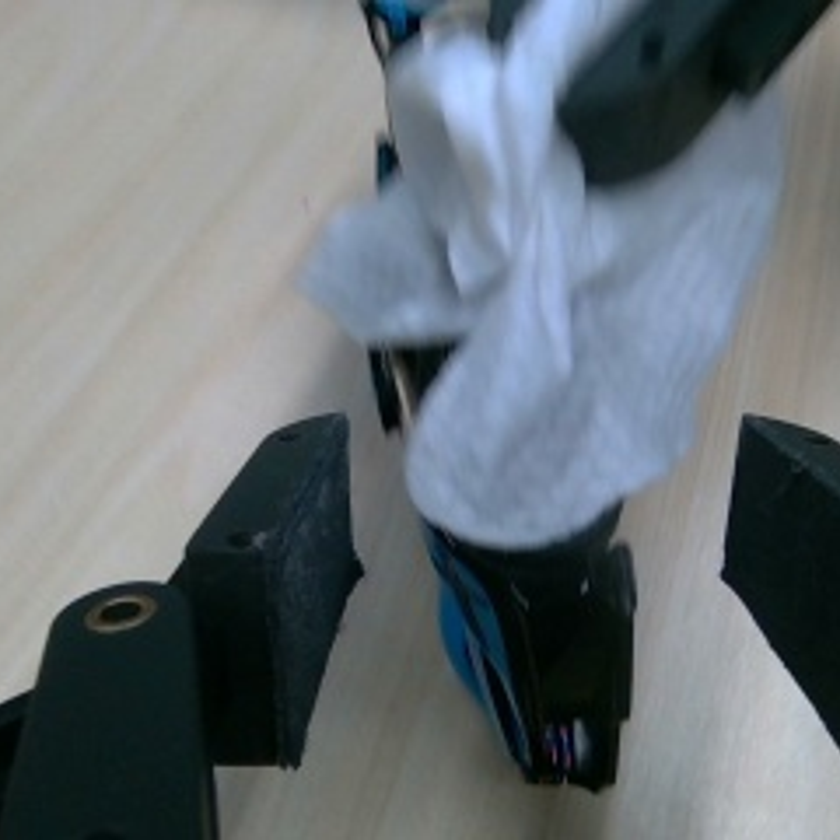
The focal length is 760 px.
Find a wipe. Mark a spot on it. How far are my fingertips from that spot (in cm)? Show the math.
Where the fingertips would meet: pixel (540, 470), depth: about 11.4 cm
Wipe: pixel (582, 281), depth: about 9.7 cm
Ahead = object depth - fingertip depth = 9.7 - 11.4 = -1.7 cm
Right of the fingertips: about 0.4 cm
Down from the fingertips: about -2.5 cm
Distance = sqrt(ahead^2 + right^2 + down^2) = sqrt((-1.7)^2 + 0.4^2 + (-2.5)^2) = 3.0 cm
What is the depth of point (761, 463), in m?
0.084
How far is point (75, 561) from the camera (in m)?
0.158
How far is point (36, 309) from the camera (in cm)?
19.2
